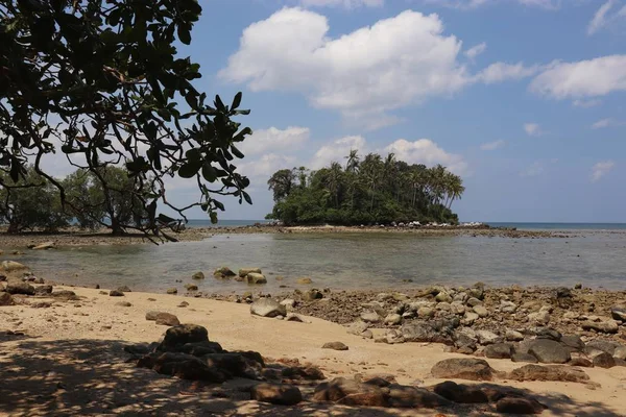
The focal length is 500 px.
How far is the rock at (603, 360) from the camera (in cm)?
815.6
